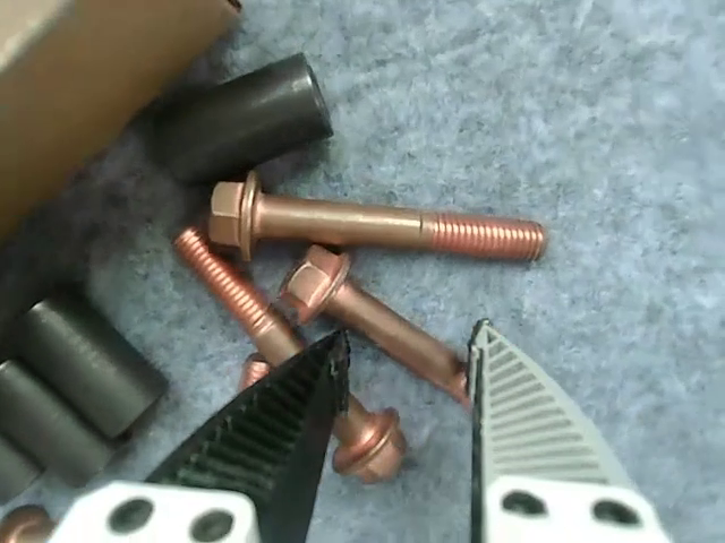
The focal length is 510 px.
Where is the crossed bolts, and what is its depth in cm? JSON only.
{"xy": [374, 220], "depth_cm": 11.3}
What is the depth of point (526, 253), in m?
0.12
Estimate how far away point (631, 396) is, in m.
0.13
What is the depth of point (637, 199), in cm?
12.0
